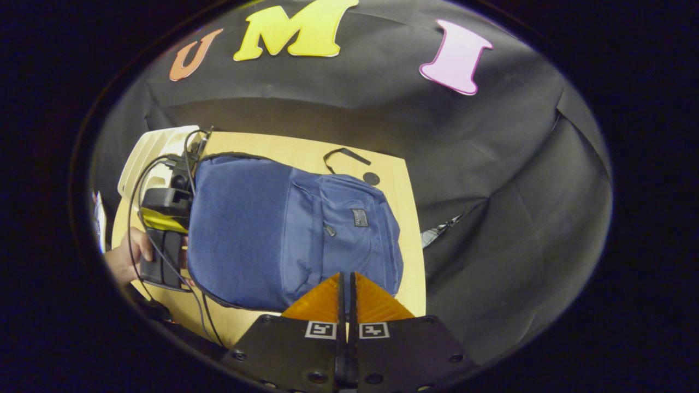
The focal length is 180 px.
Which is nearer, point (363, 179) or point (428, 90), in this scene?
point (428, 90)

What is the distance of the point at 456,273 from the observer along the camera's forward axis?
73.1 centimetres

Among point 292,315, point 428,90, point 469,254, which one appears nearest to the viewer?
point 292,315

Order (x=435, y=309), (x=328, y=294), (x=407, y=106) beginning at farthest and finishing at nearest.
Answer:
1. (x=435, y=309)
2. (x=407, y=106)
3. (x=328, y=294)

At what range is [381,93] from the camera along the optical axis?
0.38 metres

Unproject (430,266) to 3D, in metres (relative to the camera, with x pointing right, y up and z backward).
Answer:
(0.527, -0.365, -0.963)

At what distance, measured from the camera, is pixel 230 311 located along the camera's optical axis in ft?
0.91

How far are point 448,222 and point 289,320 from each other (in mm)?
1121

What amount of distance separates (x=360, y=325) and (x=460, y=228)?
0.92 m

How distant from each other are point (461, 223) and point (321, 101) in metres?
0.87

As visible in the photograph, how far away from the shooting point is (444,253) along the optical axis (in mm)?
869

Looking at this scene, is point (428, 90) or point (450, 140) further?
point (450, 140)

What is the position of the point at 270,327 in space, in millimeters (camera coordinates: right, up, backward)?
(-35, -62, -64)

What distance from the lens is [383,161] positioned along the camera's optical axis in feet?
2.01

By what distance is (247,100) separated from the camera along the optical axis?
1.366 ft

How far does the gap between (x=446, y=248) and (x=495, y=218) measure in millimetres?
370

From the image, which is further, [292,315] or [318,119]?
[318,119]

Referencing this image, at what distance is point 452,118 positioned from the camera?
1.289 ft

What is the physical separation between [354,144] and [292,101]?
10.85 inches

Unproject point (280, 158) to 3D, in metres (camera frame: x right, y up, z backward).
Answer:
(-0.202, 0.201, -0.527)

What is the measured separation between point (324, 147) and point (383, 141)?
206mm

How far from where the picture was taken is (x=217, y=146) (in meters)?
0.50

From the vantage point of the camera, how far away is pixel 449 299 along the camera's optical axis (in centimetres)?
70.9
